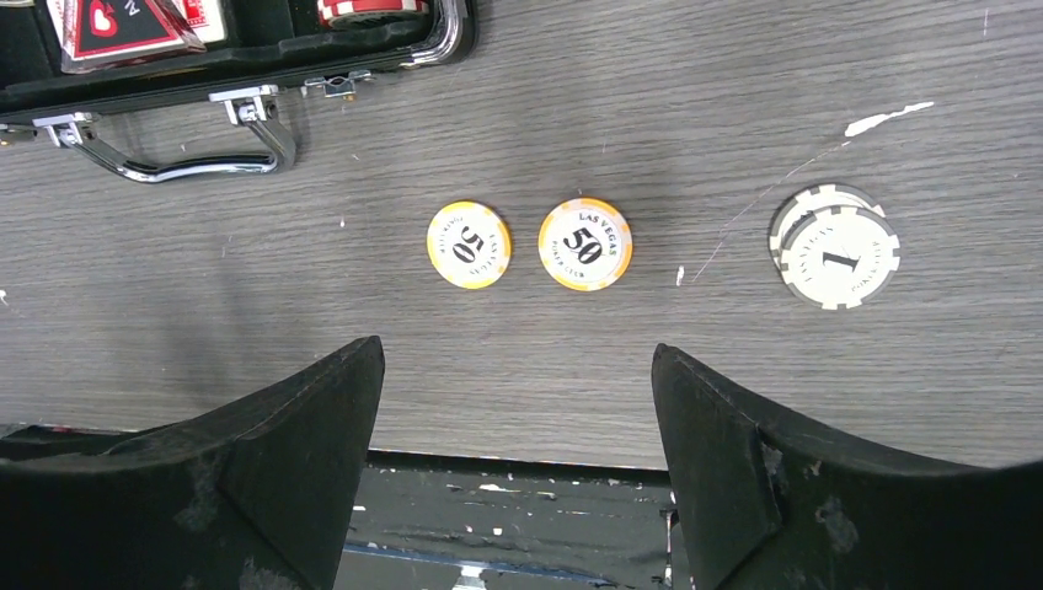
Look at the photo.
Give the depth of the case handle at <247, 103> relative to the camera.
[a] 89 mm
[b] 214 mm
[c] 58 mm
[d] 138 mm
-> [b] 214 mm
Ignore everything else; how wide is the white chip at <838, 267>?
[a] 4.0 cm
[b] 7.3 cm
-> [a] 4.0 cm
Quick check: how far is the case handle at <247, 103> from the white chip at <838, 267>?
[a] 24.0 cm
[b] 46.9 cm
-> [a] 24.0 cm
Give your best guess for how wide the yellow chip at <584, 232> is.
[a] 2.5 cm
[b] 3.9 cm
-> [b] 3.9 cm
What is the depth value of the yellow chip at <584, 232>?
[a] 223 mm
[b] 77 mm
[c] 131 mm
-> [a] 223 mm
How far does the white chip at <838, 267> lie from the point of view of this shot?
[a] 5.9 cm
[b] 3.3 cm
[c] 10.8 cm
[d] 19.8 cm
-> [d] 19.8 cm
